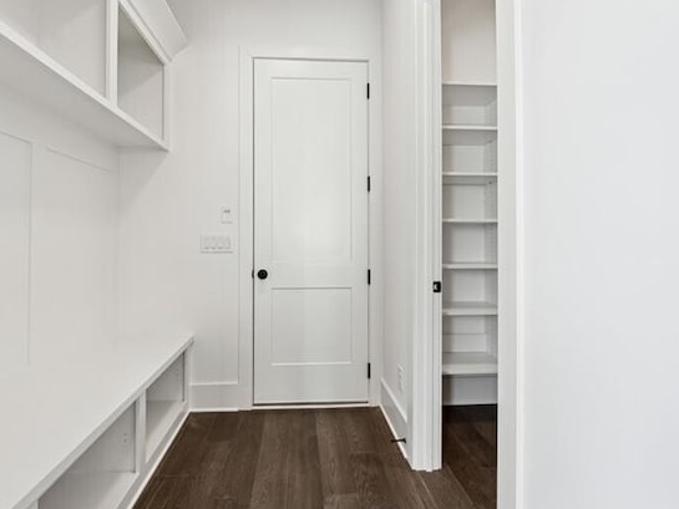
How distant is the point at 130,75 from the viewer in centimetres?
197

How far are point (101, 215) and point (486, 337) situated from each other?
2622 millimetres

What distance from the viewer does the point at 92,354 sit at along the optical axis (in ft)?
6.33

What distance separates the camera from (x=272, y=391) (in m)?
2.58

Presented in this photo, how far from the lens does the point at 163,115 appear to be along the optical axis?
7.82 feet

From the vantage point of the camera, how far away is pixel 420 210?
1.82m

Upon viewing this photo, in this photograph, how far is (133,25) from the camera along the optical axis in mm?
1907

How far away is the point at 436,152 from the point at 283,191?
1137 mm

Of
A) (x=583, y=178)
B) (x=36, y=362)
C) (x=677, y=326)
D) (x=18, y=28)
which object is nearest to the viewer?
(x=677, y=326)

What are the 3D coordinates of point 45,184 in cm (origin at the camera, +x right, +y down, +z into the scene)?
(-131, -31, 160)

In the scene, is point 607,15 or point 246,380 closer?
point 607,15

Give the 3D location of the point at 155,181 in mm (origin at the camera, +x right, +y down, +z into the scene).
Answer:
(-1239, -492, 2454)

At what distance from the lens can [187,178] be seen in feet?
8.16

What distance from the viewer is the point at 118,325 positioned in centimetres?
241

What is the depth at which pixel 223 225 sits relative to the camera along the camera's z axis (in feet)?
8.28

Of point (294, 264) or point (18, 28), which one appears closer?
point (18, 28)

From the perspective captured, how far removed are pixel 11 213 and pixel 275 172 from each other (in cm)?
149

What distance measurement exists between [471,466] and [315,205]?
1.73 m

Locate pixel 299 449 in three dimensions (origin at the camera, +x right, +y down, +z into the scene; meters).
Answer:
(-0.22, 1.04, 2.02)

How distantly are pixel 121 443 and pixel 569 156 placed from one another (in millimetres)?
1943

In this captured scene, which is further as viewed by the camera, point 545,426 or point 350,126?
point 350,126

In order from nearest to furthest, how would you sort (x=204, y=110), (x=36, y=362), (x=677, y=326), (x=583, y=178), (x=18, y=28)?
(x=677, y=326) < (x=583, y=178) < (x=18, y=28) < (x=36, y=362) < (x=204, y=110)

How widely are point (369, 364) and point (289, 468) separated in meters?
0.97
